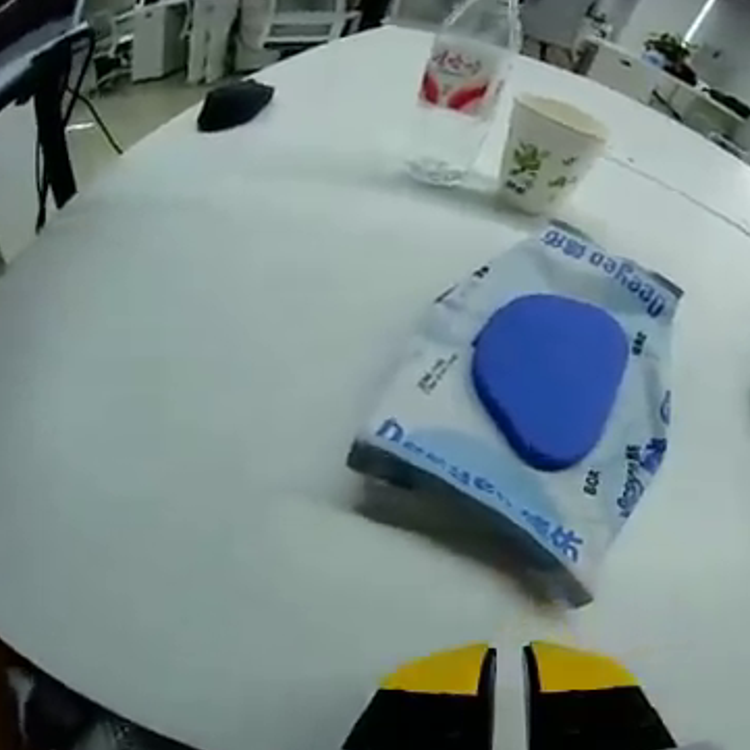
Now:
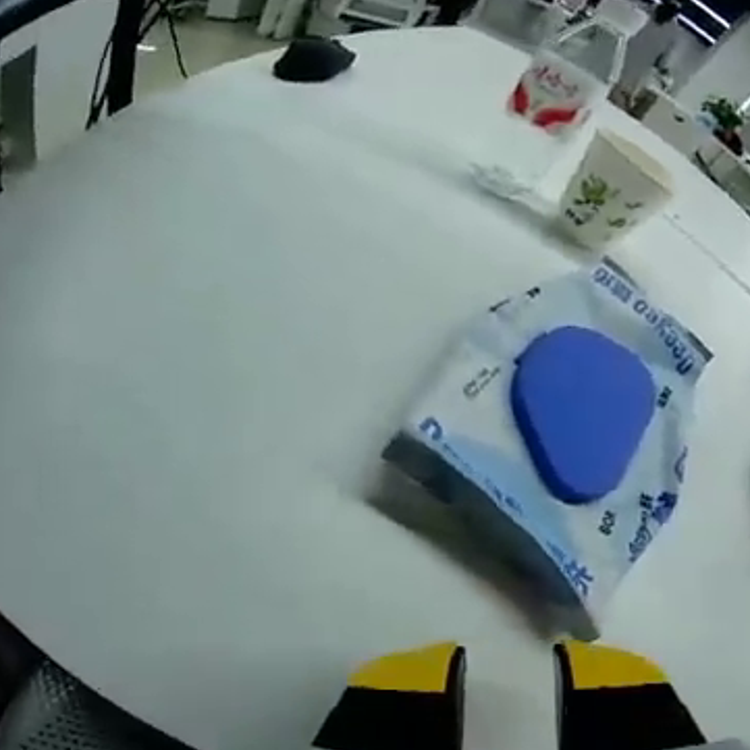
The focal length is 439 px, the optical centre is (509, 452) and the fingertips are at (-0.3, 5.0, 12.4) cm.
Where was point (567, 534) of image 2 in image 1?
[549, 502]
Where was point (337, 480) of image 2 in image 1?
[315, 497]
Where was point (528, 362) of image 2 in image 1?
[485, 342]
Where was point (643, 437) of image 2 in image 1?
[620, 388]
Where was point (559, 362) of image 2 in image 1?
[518, 334]
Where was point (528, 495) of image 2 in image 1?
[501, 472]
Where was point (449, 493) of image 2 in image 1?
[416, 488]
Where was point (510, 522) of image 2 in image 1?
[479, 504]
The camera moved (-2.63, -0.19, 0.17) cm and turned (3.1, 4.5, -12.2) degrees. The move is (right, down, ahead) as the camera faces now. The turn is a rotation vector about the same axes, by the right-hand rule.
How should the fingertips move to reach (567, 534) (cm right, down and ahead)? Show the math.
In image 1: (549, 502)
Lens distortion: small
Corrected for the turn = (549, 502) rotated by (-3.1, -4.5, 12.2) degrees = (501, 530)
Shift in x = 501 - 567 = -66 px
Pixels from centre = 501 - 509 = -8 px
Depth = (focal length * move right - pixels from centre * move ahead) / shift = (439 * (-2.63) - (-8) * 0.17) / (-66) = (-1154.57 - (-1.36)) / (-66) = -1153.21 / (-66) = 17.5 cm
Right of the camera = (x - centre x) * depth / focal length = (567 - 509) * 17.5 / 439 = 2.3 cm
Down from the camera = (y - centre y) * depth / focal length = (534 - 452) * 17.5 / 439 = 3.3 cm
Offset = (right, down, depth) - fingertips = (2.3, 3.3, 17.5) - (-0.3, 5.0, 12.4) = (2.6, -1.7, 5.1) cm
If I closed now, would that point be between the fingertips? no
